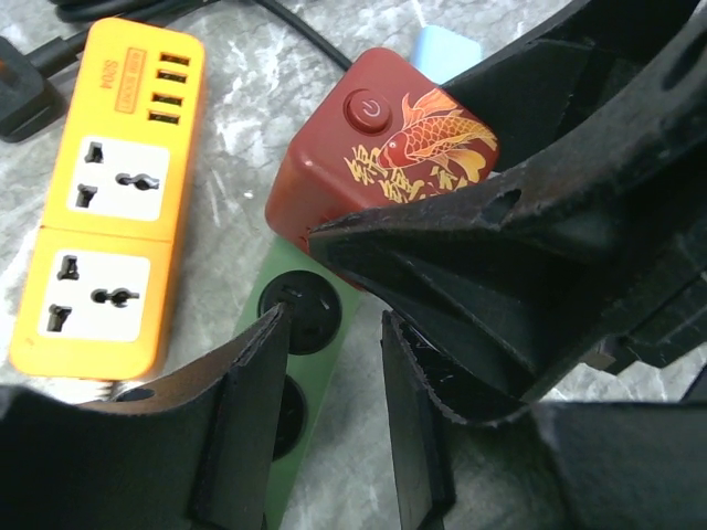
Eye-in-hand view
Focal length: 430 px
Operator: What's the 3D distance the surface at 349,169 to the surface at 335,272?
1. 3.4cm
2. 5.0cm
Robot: 1
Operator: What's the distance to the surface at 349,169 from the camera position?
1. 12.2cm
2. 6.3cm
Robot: 1
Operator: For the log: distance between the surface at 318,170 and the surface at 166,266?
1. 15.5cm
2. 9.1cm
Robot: 2
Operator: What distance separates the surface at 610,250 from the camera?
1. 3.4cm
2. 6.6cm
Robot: 2
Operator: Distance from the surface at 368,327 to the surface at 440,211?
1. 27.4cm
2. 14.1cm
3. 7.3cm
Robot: 2
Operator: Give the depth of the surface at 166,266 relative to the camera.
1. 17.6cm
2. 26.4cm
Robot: 1
